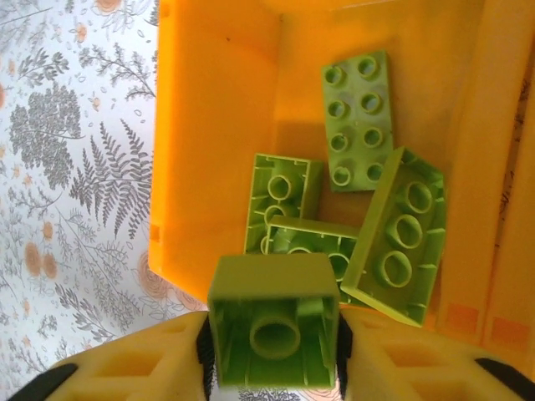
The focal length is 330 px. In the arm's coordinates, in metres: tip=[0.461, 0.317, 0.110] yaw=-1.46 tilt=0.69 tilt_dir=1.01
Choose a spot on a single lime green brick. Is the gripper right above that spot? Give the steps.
Single lime green brick: at (272, 330)
Going straight down, the gripper lands at: (274, 324)
Gap right in the picture ≈ 0.001 m
Gap up in the picture ≈ 0.000 m
Picture right, in the arm's axes = (cos(yaw), sin(yaw)) = (cos(-1.46), sin(-1.46)) = (0.111, -0.994)
Picture up, in the arm's axes = (-sin(yaw), cos(yaw)) = (0.994, 0.111)
Move = gap right × picture right + gap up × picture up = 0.001 × (0.111, -0.994) + 0.000 × (0.994, 0.111) = (0.000, -0.001) m
Goal = tip + move = (0.461, 0.317) + (0.000, -0.001) = (0.461, 0.316) m
Length of the move = √(0.000² + (-0.001)²) = 0.001 m
Lined up (within 0.02 m)? 0.001 < 0.02, so yes
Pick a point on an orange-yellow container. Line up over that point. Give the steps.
Orange-yellow container: at (209, 125)
Going straight down, the gripper lands at: (274, 324)
Gap right in the picture ≈ -0.054 m
Gap up in the picture ≈ 0.068 m
Picture right, in the arm's axes = (cos(yaw), sin(yaw)) = (cos(-1.46), sin(-1.46)) = (0.111, -0.994)
Picture up, in the arm's axes = (-sin(yaw), cos(yaw)) = (0.994, 0.111)
Move = gap right × picture right + gap up × picture up = -0.054 × (0.111, -0.994) + 0.068 × (0.994, 0.111) = (0.062, 0.061) m
Goal = tip + move = (0.461, 0.317) + (0.062, 0.061) = (0.523, 0.378) m
Length of the move = √(0.062² + 0.061²) = 0.087 m
Lined up to begin with (within 0.02 m)? 0.087 ≥ 0.02, so no
